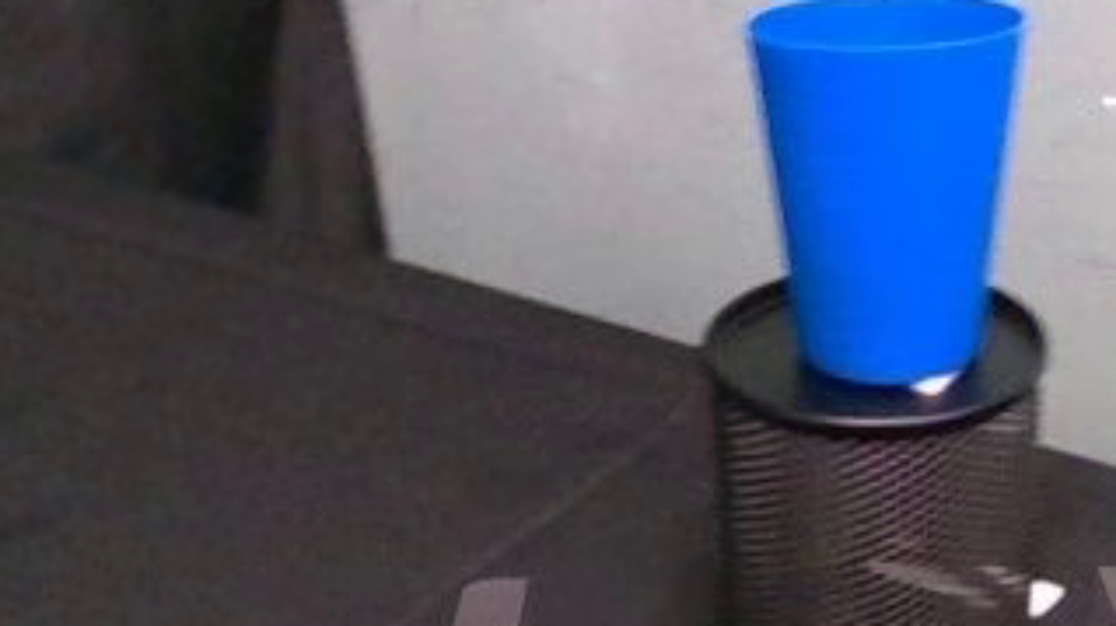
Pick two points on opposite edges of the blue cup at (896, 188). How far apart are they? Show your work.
Physical size ≈ 4.9 cm
Opposite edges: (778, 188), (998, 188)
Size in pixels = 998 − 778 = 220 px
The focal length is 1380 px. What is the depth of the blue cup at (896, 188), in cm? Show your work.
Depth = focal length × physical size ÷ size in pixels = 1380 × 4.9 ÷ 220 = 30.7 cm
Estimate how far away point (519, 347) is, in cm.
56.6
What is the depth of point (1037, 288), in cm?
77.2
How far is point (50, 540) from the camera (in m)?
0.446
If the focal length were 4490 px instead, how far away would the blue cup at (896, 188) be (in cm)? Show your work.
Depth = focal length × physical size ÷ size in pixels = 4490 × 4.9 ÷ 220 = 100.0 cm
